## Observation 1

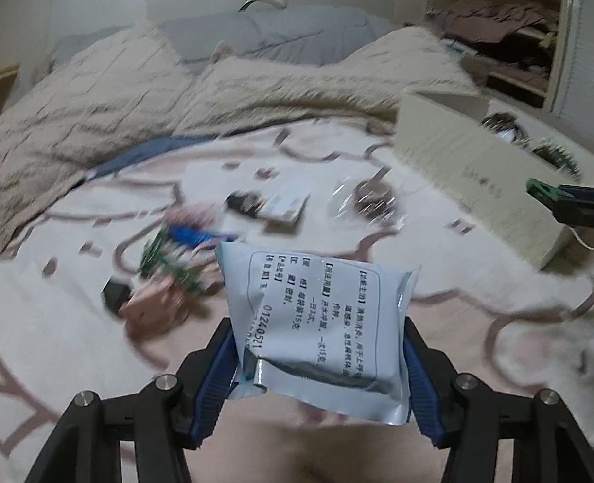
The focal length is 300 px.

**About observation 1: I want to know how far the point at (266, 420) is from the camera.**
0.172 meters

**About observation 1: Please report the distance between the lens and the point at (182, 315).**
0.240 meters

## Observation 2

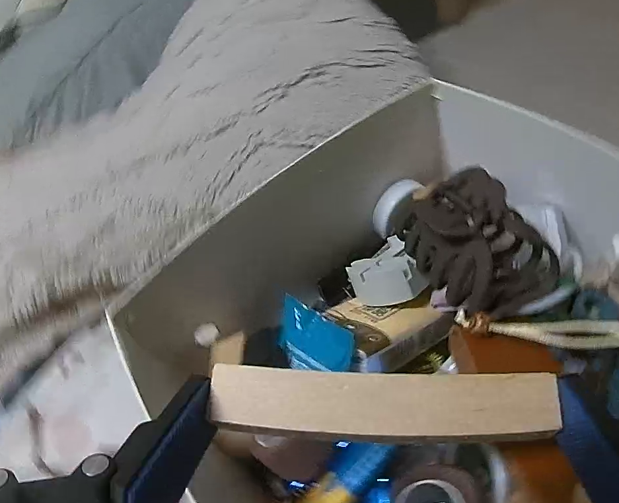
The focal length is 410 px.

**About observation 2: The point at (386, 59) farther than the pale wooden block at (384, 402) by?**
0.202 meters

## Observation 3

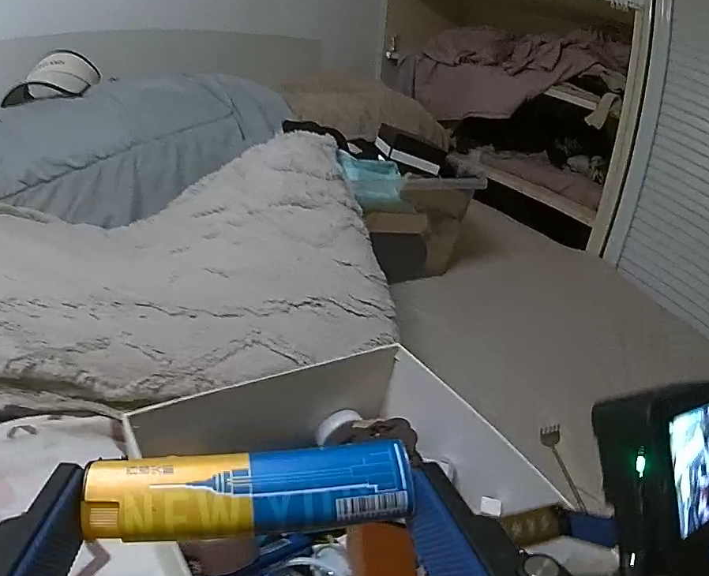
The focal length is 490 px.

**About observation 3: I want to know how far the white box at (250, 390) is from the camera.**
0.376 meters

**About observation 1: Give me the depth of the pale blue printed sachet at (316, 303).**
0.097 meters

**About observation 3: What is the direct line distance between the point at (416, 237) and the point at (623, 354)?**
0.420 meters

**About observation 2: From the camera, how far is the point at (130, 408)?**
0.288 meters

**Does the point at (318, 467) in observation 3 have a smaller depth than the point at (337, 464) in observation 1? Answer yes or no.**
Yes

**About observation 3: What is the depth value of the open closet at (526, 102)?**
1.111 meters

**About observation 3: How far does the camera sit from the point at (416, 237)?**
0.829 meters

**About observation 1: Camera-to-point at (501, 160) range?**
0.278 meters

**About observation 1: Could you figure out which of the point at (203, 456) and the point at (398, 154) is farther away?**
The point at (398, 154)

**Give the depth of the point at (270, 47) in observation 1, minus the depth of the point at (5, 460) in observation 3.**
0.431 meters

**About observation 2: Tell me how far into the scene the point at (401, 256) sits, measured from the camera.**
0.231 meters

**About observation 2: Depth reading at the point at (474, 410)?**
0.093 meters

